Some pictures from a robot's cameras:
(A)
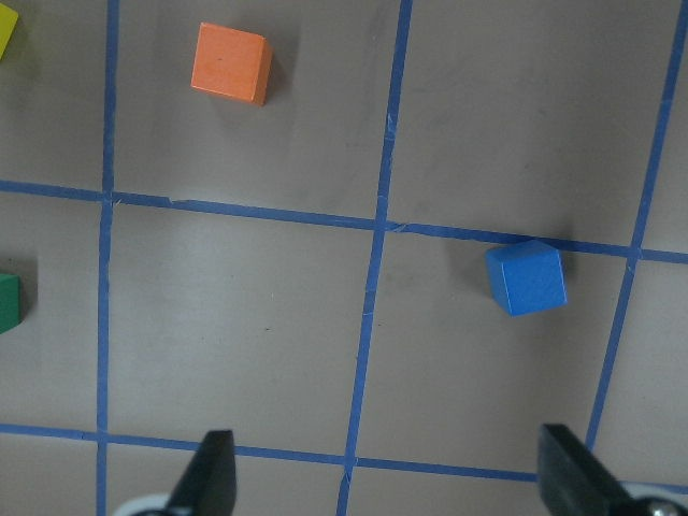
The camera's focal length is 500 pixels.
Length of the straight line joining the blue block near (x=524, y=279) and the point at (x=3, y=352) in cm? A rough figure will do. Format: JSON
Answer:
{"answer_cm": 48}
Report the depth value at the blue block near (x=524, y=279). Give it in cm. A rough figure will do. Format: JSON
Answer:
{"answer_cm": 41}
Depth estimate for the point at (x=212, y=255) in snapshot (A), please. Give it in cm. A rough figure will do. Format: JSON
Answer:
{"answer_cm": 46}
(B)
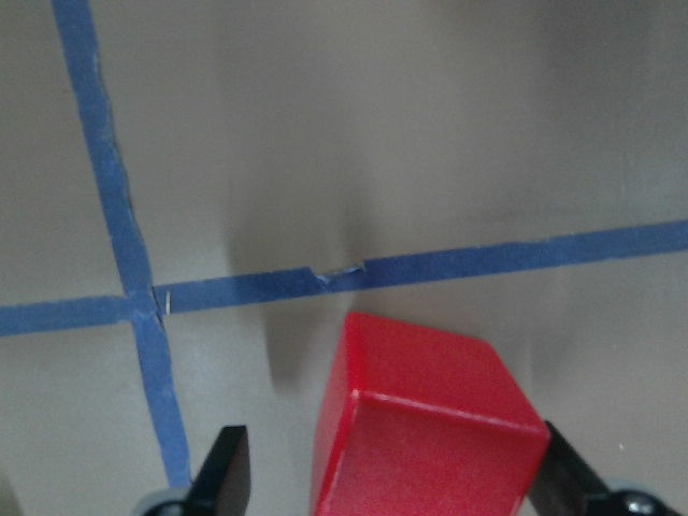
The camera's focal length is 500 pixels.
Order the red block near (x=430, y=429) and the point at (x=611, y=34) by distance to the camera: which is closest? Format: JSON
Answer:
{"answer": "red block near (x=430, y=429)"}
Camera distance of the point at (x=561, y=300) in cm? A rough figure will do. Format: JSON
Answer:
{"answer_cm": 16}
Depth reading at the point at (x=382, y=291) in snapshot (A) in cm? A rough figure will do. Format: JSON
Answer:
{"answer_cm": 47}
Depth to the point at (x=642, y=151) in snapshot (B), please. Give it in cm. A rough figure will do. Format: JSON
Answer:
{"answer_cm": 15}
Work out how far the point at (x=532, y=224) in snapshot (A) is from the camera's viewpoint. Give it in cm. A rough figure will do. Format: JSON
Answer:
{"answer_cm": 46}
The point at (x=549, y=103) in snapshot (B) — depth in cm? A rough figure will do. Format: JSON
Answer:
{"answer_cm": 14}
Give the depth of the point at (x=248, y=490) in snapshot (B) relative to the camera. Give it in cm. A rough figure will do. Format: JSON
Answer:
{"answer_cm": 15}
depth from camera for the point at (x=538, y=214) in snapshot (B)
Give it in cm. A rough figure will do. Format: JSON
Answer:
{"answer_cm": 15}
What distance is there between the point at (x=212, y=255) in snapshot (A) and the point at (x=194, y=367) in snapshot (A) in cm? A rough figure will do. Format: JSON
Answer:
{"answer_cm": 11}
